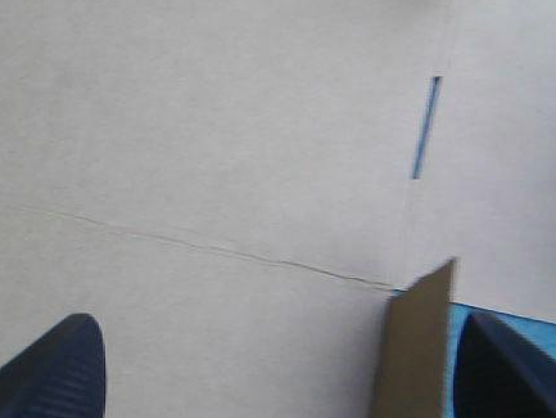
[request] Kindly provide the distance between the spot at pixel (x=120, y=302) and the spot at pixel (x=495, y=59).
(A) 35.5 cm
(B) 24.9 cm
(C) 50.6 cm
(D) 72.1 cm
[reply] B
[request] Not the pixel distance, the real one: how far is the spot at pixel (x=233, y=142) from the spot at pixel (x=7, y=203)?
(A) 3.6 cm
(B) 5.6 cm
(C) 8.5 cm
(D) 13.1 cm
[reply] D
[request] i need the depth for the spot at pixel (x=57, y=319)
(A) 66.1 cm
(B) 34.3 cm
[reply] B
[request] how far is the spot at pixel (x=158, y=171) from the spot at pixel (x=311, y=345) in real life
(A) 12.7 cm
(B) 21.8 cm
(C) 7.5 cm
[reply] A
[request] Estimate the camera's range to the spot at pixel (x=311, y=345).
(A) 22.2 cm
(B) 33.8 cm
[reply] B
